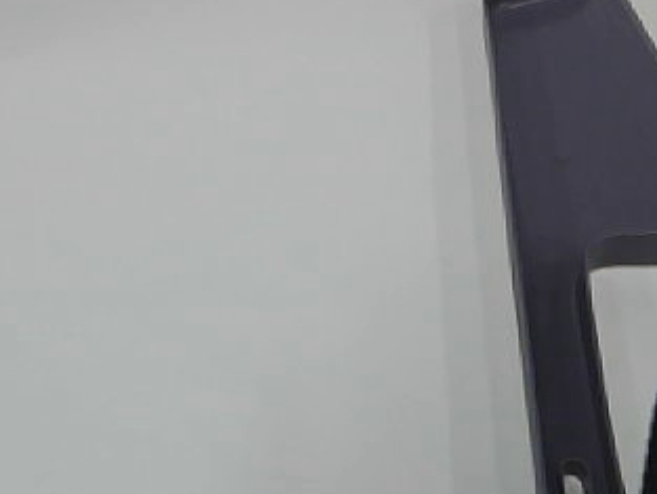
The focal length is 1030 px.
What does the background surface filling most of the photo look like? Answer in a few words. Smooth, plain pale grey
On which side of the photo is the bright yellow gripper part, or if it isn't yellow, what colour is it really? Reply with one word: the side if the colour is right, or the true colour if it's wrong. Purple
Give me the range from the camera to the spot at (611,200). Approx. 474 millimeters
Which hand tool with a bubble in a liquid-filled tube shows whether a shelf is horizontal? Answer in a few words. A spirit level
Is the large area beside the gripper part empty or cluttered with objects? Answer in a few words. Empty, with no objects
